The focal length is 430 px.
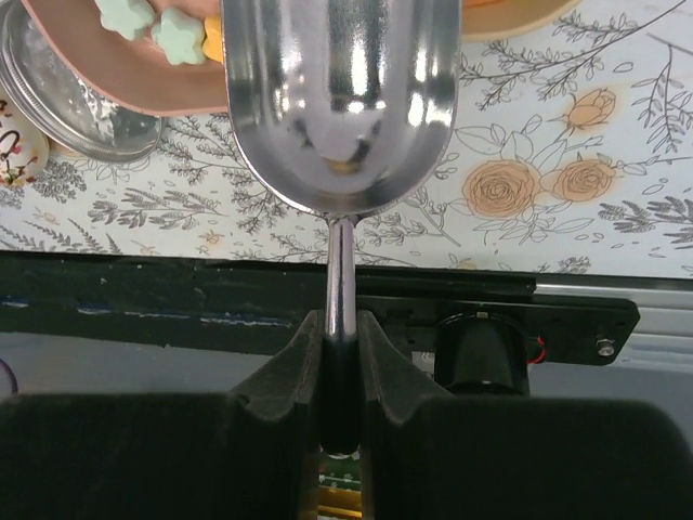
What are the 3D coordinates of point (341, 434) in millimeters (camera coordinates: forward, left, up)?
(99, 1, -39)

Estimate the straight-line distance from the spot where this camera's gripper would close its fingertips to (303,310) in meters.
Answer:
0.20

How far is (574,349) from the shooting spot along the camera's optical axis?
0.32m

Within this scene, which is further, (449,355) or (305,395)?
(449,355)

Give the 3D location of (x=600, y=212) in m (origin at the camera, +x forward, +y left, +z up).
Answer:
(0.230, -0.138, 0.028)

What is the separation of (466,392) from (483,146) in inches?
5.83

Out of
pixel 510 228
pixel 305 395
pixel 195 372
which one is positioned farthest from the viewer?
pixel 195 372

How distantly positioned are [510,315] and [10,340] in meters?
0.55

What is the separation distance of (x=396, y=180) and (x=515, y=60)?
0.312ft

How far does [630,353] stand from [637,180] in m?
0.16

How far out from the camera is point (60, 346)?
483 mm

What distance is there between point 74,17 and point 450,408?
0.699ft

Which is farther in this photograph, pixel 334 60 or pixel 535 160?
pixel 535 160

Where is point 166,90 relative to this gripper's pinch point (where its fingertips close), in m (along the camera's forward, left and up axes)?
(0.037, 0.078, 0.096)

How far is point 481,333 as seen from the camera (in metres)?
0.28

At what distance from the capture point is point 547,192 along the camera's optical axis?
227 mm

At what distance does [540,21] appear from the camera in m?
0.13

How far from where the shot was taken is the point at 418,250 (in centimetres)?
27.5

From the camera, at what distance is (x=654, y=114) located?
18.8 cm

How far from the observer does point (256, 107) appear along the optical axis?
13.3 centimetres

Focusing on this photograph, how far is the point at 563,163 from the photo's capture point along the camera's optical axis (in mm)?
213

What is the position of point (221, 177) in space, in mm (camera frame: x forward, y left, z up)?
(258, 76, 53)

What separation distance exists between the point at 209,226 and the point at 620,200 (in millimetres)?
249

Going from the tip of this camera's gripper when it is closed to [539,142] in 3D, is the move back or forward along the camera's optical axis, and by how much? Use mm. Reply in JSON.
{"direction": "forward", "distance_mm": 58}

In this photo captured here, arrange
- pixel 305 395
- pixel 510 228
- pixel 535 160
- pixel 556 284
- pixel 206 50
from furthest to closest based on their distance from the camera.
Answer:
pixel 556 284 > pixel 510 228 > pixel 535 160 > pixel 206 50 > pixel 305 395

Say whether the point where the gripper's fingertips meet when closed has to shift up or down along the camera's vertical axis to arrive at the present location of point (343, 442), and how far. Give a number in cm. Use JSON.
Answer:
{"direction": "down", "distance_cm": 2.2}
